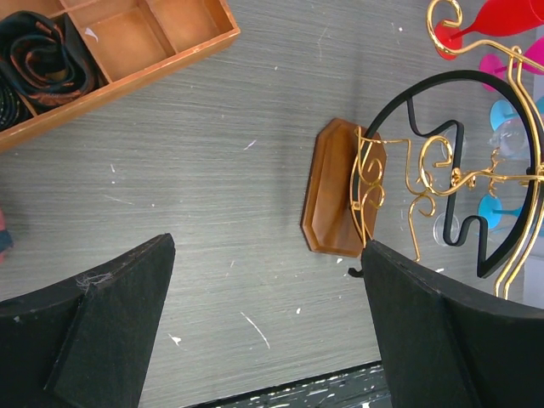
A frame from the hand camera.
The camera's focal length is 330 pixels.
please estimate depth for the orange-brown compartmented tray at (127, 34)

411 millimetres.

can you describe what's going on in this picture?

a dark two-fingered gripper is held open over a grey wood-grain surface. there's an orange-brown divided tray with dark rolled-up material at the top left, and a gold and black wire stand with a brown wooden piece by it on the right. some colourful plastic items in red, pink and blue sit behind the stand.

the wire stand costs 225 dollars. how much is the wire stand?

the wire stand costs 225 dollars.

Please tell me the depth of pixel (105, 202) as seen from the camera.

415 millimetres.

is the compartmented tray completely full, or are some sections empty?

some sections are empty

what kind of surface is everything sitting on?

a grey wood-grain surface

Give the depth of pixel (299, 110) relative to the camera.

513 millimetres.

